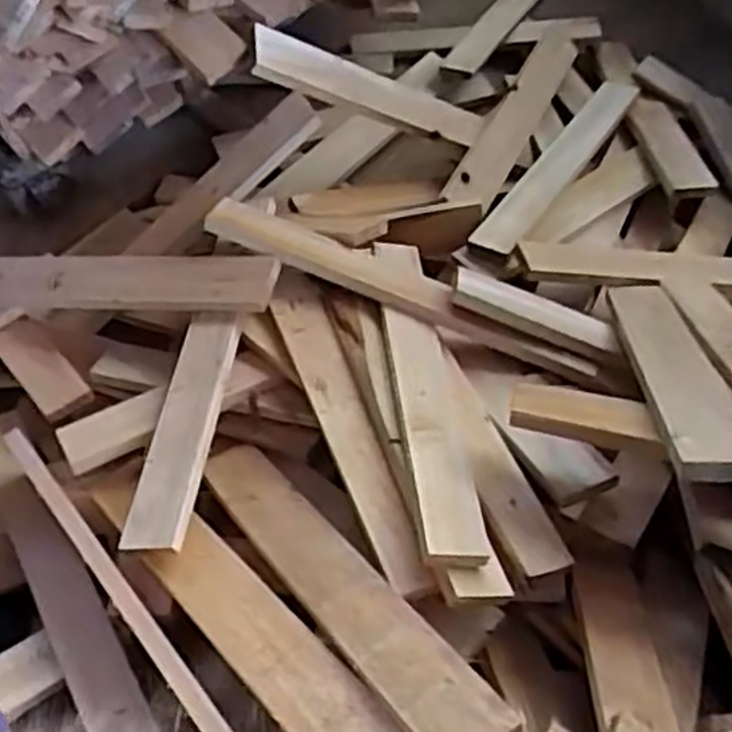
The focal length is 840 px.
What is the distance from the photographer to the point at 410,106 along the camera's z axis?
52.91 inches

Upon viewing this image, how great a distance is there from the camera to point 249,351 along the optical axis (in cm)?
107.3

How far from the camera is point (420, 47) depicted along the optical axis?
1808 millimetres

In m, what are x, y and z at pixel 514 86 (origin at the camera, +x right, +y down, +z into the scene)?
(0.278, -0.524, 1.583)

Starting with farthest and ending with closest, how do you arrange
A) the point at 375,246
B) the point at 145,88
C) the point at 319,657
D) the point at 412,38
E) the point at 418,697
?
the point at 412,38, the point at 145,88, the point at 375,246, the point at 319,657, the point at 418,697

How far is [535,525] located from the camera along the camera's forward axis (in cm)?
86.9

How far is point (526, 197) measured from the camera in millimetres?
1319

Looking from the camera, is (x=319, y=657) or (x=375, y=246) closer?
(x=319, y=657)

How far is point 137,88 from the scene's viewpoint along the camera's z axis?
4.213 ft

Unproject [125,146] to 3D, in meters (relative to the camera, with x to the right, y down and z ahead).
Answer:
(-0.460, -0.419, 1.609)

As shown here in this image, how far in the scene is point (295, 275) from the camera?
1.102 m

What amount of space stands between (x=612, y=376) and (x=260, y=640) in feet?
1.766

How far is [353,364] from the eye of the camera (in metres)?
1.023

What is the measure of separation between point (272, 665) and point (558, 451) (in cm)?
37.9

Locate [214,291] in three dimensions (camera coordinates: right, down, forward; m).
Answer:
(-0.195, -0.097, 1.084)

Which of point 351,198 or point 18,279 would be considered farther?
point 351,198

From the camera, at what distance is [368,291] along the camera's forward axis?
1090 millimetres

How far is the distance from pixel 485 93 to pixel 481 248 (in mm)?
571

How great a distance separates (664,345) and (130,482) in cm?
65.3

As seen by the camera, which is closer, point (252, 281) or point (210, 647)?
point (210, 647)

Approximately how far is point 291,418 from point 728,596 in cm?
53.7

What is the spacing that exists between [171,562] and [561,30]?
131.8 centimetres

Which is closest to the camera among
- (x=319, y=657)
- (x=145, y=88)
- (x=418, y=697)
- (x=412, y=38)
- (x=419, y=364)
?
(x=418, y=697)
